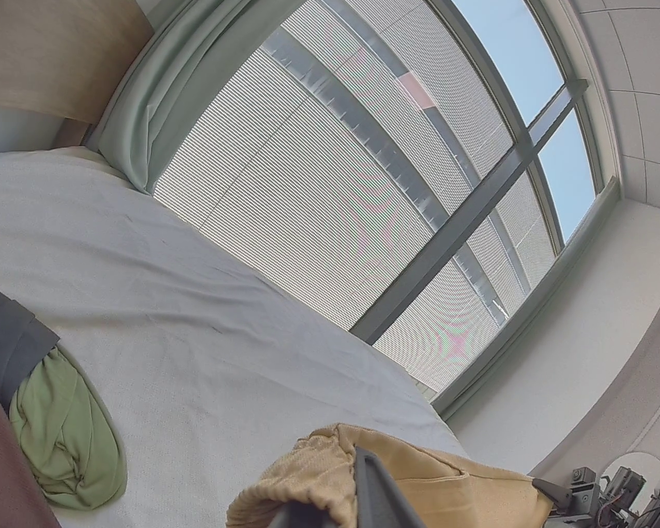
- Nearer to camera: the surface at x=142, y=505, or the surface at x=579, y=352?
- the surface at x=142, y=505
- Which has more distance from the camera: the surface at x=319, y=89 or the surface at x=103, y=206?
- the surface at x=319, y=89
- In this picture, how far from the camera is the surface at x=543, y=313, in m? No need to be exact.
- about 1.7 m
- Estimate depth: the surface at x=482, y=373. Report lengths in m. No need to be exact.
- about 1.7 m
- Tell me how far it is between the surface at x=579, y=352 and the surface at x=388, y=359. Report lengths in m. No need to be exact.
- about 1.4 m
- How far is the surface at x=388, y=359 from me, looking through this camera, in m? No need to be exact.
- about 1.5 m
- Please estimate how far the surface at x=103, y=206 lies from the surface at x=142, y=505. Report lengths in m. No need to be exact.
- about 0.7 m
